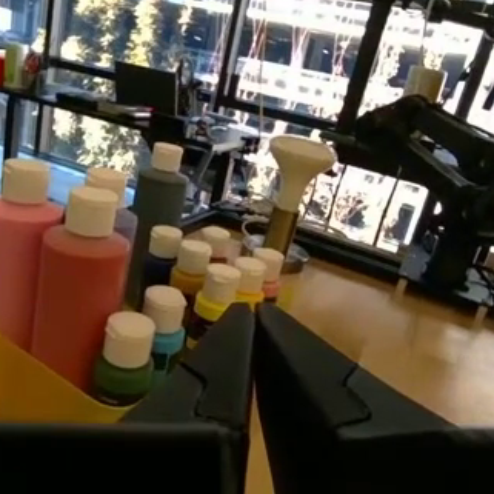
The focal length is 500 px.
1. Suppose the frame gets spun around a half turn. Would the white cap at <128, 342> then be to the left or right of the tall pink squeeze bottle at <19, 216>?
Left.
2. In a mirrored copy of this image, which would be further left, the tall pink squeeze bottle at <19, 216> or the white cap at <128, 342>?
The white cap.
